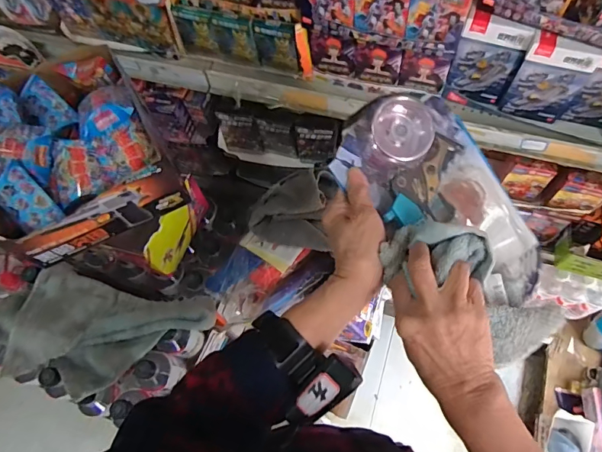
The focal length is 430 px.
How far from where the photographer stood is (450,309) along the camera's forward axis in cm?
32.4

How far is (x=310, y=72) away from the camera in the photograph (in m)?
0.731

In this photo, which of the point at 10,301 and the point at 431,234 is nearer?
the point at 431,234

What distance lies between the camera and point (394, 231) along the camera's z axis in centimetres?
38.7

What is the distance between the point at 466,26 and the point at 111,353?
735mm

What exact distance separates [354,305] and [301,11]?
45.8cm

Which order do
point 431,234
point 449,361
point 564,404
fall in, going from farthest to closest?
point 564,404, point 431,234, point 449,361

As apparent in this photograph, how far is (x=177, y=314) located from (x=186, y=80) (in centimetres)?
41.6

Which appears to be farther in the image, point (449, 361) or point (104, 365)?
point (104, 365)

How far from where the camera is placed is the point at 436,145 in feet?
1.293

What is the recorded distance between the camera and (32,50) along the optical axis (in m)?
0.839

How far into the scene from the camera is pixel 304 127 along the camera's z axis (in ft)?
2.607

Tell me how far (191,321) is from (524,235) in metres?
0.542

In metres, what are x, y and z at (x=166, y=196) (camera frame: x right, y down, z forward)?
(-0.193, -0.041, 0.649)

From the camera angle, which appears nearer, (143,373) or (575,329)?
(143,373)

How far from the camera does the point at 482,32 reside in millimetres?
591

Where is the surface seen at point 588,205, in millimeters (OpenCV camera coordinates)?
(510, -36, 728)

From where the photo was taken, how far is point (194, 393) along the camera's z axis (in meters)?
0.353

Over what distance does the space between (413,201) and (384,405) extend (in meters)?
1.054

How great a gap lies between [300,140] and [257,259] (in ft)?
0.797

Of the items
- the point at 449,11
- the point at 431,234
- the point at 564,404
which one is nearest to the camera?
the point at 431,234

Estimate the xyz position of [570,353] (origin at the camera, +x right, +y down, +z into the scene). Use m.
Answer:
(0.808, 0.381, 1.213)

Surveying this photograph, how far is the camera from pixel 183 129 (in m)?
0.881
